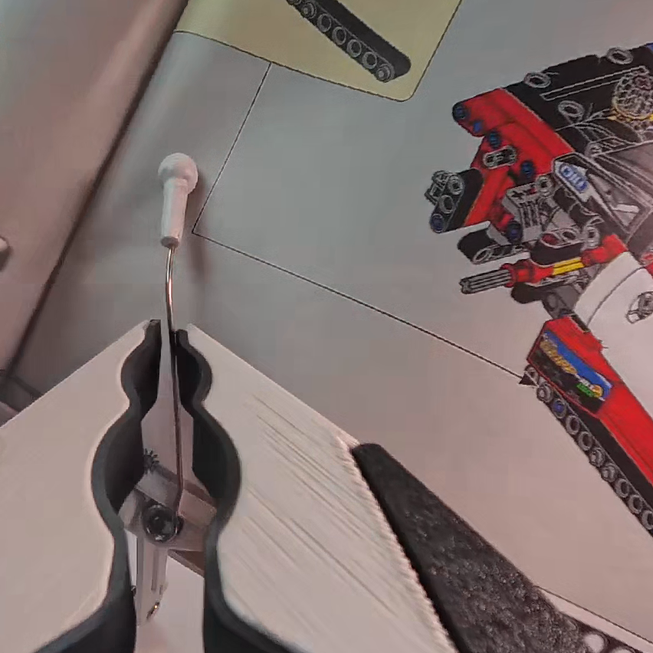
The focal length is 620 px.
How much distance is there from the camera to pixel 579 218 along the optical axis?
0.538ft

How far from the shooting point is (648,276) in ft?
0.540

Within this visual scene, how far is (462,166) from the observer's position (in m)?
0.165

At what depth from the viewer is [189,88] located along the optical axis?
0.169 meters

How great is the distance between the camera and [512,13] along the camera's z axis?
0.565ft

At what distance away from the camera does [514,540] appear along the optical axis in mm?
154

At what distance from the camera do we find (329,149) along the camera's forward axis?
0.167m

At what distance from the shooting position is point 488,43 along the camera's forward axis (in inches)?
6.72

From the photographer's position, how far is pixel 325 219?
16.5cm
